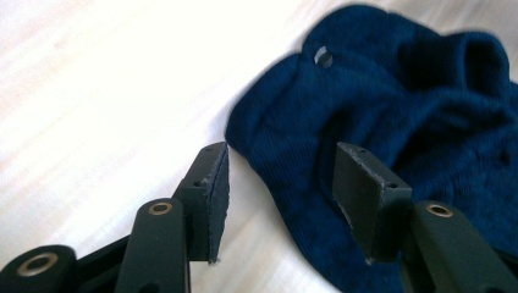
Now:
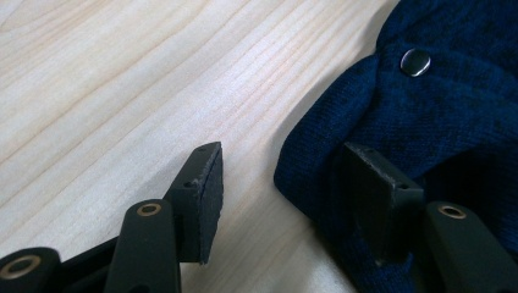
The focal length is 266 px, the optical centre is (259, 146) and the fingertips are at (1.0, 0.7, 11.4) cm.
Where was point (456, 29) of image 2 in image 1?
[351, 38]
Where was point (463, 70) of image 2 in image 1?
[352, 63]
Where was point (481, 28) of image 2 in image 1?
[366, 38]
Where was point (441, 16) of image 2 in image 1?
[342, 29]
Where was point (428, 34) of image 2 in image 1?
[333, 39]
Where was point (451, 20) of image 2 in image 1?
[348, 32]
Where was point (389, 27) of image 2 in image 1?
[311, 36]
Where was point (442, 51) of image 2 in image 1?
[342, 52]
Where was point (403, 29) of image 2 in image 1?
[318, 36]
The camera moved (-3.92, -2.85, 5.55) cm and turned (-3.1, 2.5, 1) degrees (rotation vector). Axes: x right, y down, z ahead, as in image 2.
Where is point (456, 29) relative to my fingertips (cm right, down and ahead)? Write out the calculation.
Same point in image 1: (351, 38)
Lens distortion: small
Without the rotation = (351, 38) rotated by (3.1, -2.5, -1) degrees = (338, 21)
Disparity in x = 338 - 456 = -118 px
Pixels from centre = 338 - 259 = 79 px
Depth = (focal length × move right - pixels from centre × move ahead) / disparity = (266 × (-3.92) - 79 × 5.55) / (-118) = (-1042.72 - 438.45) / (-118) = -1481.17 / (-118) = 12.6 cm
Right of the camera ≈ 9.5 cm
Down from the camera ≈ -5.6 cm
From the fingertips = (right, down, depth) - fingertips = (9.5, -5.6, 12.6) - (1.0, 0.7, 11.4) = (8.5, -6.3, 1.2) cm
Between the fingers? no
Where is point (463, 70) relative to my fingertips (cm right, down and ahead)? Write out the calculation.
Same point in image 1: (352, 63)
Lens distortion: small
Without the rotation = (352, 63) rotated by (3.1, -2.5, -1) degrees = (339, 47)
Disparity in x = 339 - 463 = -124 px
Pixels from centre = 339 - 259 = 80 px
Depth = (focal length × move right - pixels from centre × move ahead) / disparity = (266 × (-3.92) - 80 × 5.55) / (-124) = (-1042.72 - 444) / (-124) = -1486.72 / (-124) = 12.0 cm
Right of the camera ≈ 9.4 cm
Down from the camera ≈ -3.5 cm
From the fingertips = (right, down, depth) - fingertips = (9.4, -3.5, 12.0) - (1.0, 0.7, 11.4) = (8.4, -4.2, 0.6) cm
Between the fingers? no
